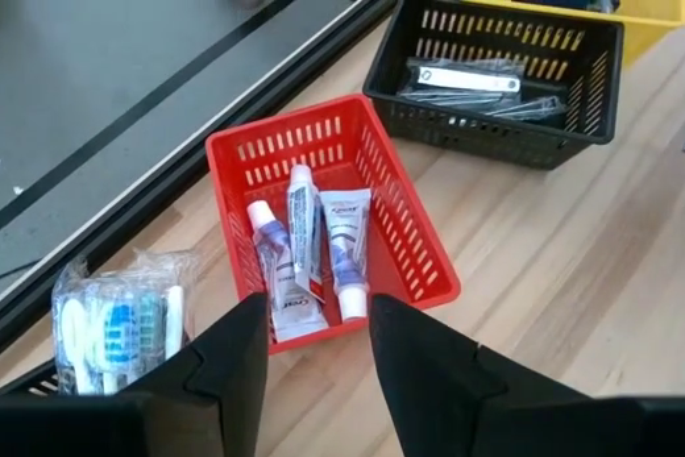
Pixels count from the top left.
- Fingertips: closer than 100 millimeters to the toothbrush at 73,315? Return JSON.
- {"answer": false}
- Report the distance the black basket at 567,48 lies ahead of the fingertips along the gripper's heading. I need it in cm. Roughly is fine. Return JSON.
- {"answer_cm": 25}
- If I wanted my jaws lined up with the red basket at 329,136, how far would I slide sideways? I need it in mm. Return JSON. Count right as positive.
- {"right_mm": 22}
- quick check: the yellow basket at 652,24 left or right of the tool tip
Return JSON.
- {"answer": "right"}
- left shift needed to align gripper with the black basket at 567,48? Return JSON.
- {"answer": false}
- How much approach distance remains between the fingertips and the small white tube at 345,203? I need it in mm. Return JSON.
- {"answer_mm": 190}
